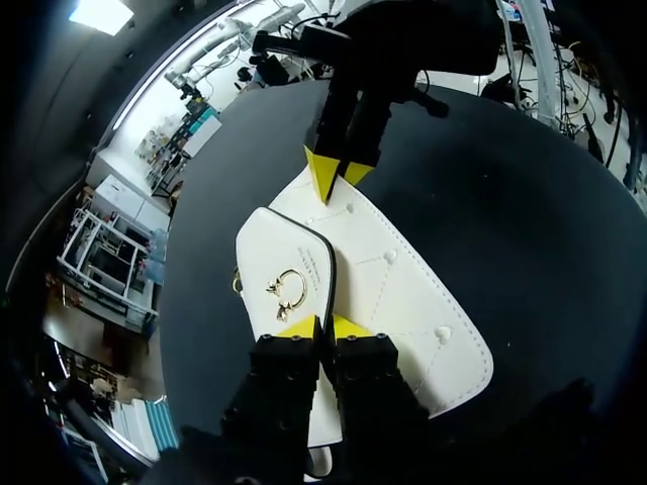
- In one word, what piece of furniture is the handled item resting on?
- Table
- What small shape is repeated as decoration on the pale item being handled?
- Small hearts are repeated across it.
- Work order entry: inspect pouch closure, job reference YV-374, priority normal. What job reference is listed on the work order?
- The job reference listed is YV-374.
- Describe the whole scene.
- Two black grippers with yellow tips are handling a white, purse-like item with a gold-coloured ring on its flap. It lies on a dark, rounded tabletop. Behind it is a cluttered workspace with racks, cables and other equipment.
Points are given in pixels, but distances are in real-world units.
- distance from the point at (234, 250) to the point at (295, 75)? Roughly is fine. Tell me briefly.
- I'd say 209 inches.
